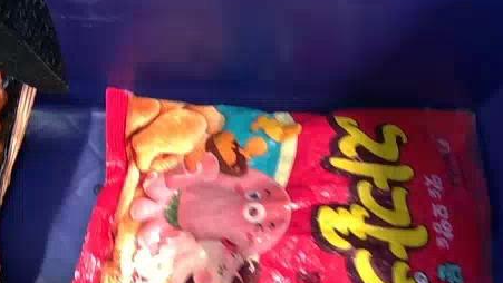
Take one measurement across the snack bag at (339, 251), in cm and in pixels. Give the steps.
Physical size ≈ 22.0 cm
Edges: (89, 226), (489, 267)
Apparent size = √((489 - 89)² + (267 - 226)²) = 402 px
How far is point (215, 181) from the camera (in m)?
0.233
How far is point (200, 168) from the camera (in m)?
0.237
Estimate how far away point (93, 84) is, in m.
0.274
